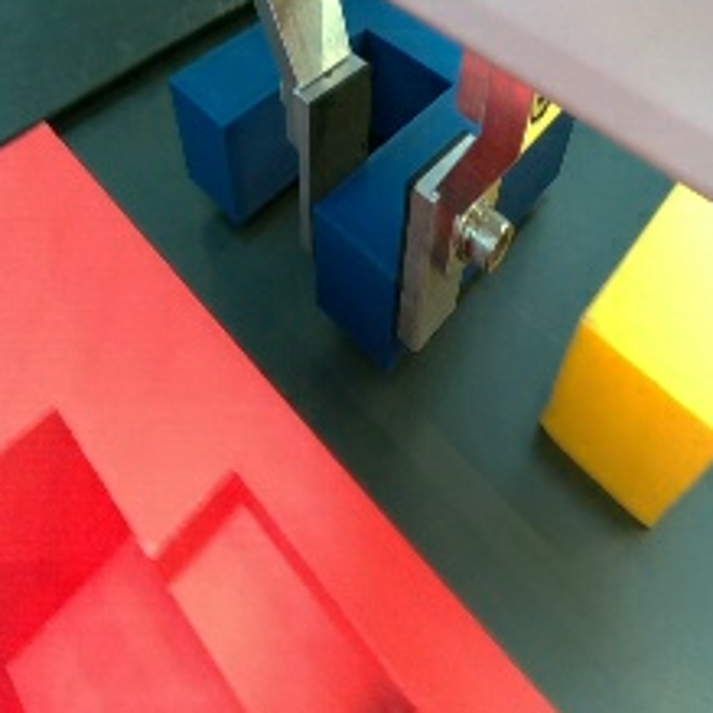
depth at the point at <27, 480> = 94 millimetres.
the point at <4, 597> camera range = 103 millimetres.
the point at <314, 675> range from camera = 81 millimetres.
